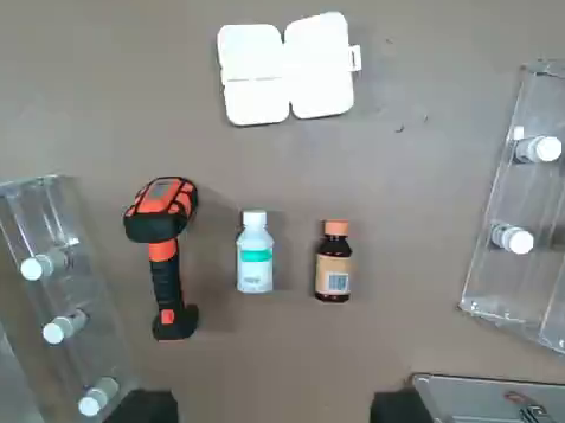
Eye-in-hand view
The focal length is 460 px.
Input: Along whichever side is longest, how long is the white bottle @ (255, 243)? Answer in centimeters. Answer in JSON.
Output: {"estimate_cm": 9.9}
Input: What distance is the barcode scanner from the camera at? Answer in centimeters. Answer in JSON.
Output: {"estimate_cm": 50.7}
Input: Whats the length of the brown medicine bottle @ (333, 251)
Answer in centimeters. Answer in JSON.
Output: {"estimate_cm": 9.8}
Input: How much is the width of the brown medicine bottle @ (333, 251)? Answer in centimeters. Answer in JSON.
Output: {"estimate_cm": 4.0}
